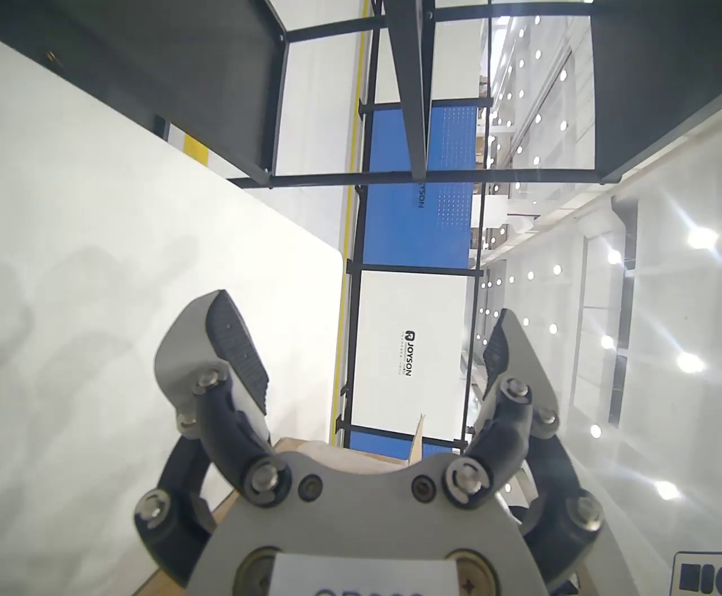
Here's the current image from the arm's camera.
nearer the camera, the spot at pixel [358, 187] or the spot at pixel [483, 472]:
spot at pixel [483, 472]
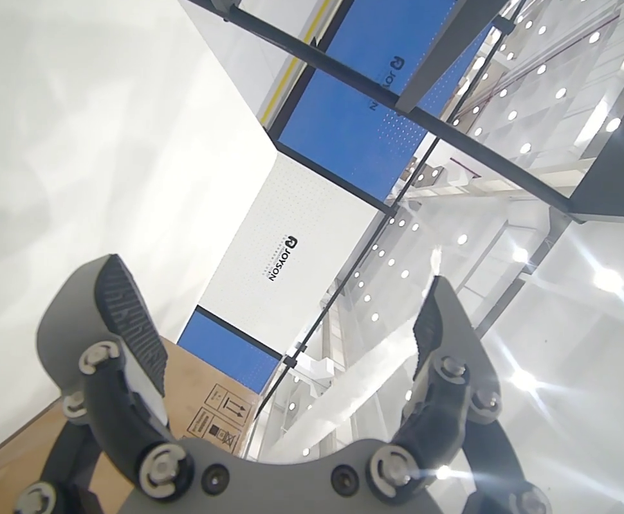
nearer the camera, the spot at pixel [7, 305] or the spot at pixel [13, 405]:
spot at pixel [7, 305]
